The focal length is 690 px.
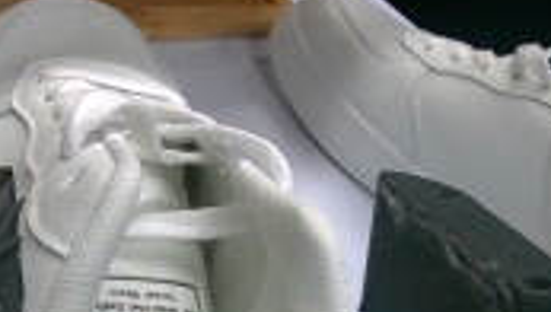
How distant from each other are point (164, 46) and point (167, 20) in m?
0.01

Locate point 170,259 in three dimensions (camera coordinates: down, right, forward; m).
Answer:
(0.028, -0.028, 0.182)

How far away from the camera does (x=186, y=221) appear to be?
7.00 inches

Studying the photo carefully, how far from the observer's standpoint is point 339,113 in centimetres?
38.7

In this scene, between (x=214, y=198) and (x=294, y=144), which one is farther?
(x=294, y=144)

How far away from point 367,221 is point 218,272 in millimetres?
181

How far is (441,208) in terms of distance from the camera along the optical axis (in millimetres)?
103

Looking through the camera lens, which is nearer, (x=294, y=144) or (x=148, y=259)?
(x=148, y=259)

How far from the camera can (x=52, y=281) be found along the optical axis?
119 mm

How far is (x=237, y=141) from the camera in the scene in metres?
0.18

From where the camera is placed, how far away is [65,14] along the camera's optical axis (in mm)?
257

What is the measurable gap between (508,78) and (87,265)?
297mm

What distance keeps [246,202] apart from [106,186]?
49mm

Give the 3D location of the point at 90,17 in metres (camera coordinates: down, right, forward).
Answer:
(-0.053, -0.071, 0.264)

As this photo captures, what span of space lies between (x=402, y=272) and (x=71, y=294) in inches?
2.18

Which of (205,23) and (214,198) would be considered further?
(205,23)

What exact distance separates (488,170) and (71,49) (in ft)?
0.71

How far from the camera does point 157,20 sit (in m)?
0.40

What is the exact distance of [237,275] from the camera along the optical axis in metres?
0.19

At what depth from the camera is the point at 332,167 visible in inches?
15.53

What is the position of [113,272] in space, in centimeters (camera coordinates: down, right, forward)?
(2.9, -4.1, 16.9)
